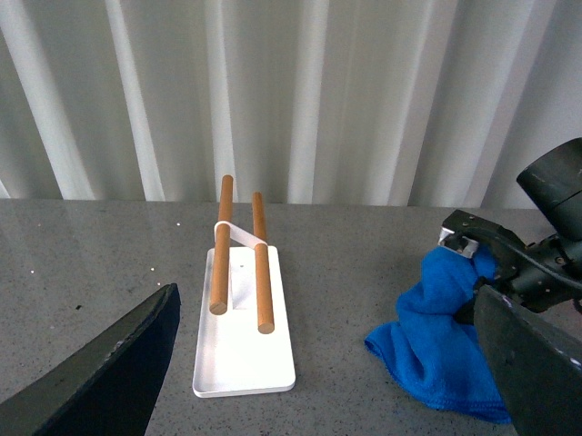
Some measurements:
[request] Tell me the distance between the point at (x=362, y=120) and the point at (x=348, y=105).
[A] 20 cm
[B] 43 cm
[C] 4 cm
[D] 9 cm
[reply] C
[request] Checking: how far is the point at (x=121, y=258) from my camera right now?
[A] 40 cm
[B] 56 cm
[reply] B
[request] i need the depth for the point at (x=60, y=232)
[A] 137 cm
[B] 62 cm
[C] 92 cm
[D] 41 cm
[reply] B
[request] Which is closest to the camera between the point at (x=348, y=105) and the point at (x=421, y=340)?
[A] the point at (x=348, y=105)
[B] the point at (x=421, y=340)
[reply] B
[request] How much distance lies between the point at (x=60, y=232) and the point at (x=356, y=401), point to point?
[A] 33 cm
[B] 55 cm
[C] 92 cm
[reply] B
